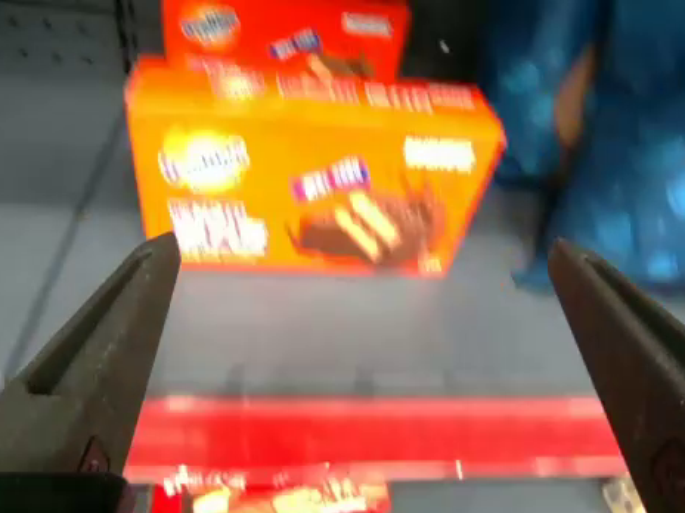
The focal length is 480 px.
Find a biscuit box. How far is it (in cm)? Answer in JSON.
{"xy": [337, 37], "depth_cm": 40.3}
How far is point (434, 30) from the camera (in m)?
0.442
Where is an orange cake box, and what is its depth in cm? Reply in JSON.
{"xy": [307, 174], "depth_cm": 25.9}
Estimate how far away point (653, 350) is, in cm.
8.4
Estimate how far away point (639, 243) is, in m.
0.270
